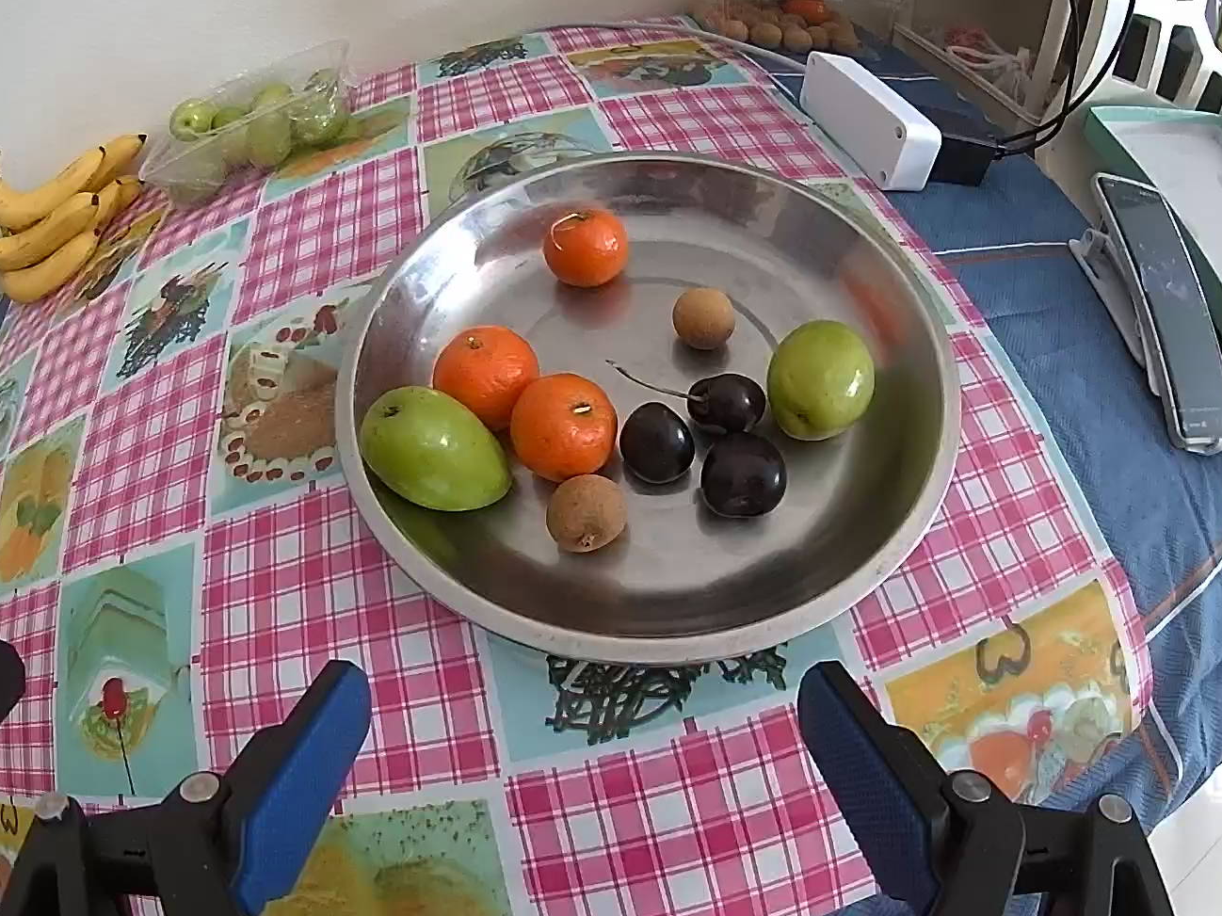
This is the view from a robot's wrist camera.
If this photo were mirrored side-to-side, on which side of centre would the round green fruit at pixel column 423, row 442 be: left or right?
right
For a product photo, which of the brown fruit at pixel column 585, row 514 or the silver bowl at pixel column 689, row 583 would fit in the smaller light tent?
the brown fruit
